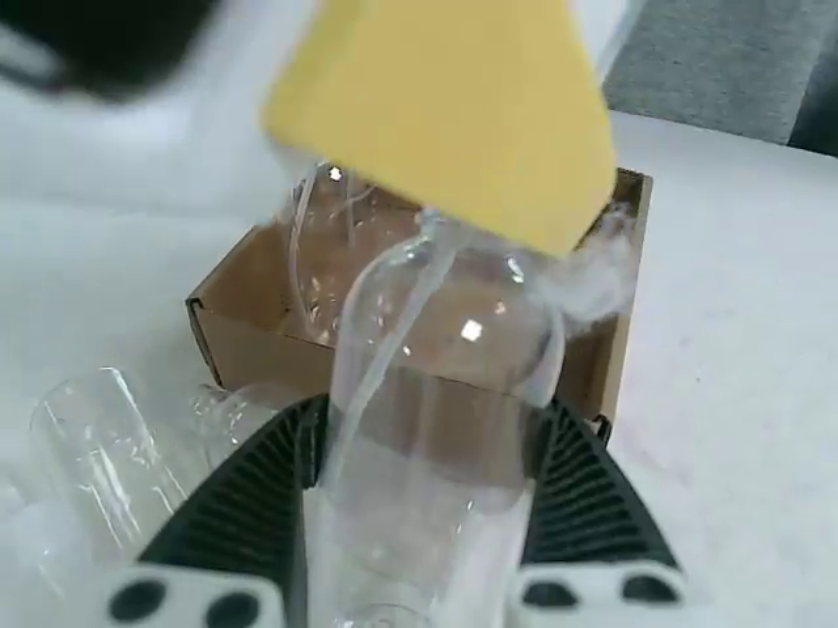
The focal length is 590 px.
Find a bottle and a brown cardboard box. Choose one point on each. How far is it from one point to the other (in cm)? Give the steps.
Bottle: at (449, 353), depth ≈ 13.2 cm
Brown cardboard box: at (240, 306), depth ≈ 26.4 cm
Gap in the image plane ≈ 9.0 cm
Depth gap = 26.4 - 13.2 = 13.2 cm
Distance = √(gap in the image plane² + depth gap²) = √(9.0² + 13.2²) = 16.0 cm
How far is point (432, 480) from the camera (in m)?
0.144
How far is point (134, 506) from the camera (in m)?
0.227
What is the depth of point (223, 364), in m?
0.252
